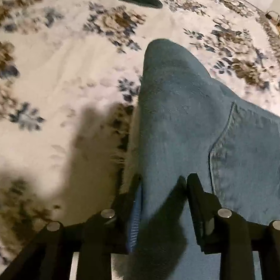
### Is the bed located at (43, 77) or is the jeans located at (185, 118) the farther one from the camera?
bed

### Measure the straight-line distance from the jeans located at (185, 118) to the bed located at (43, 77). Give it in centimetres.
34.4

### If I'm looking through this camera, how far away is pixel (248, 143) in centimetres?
16.0

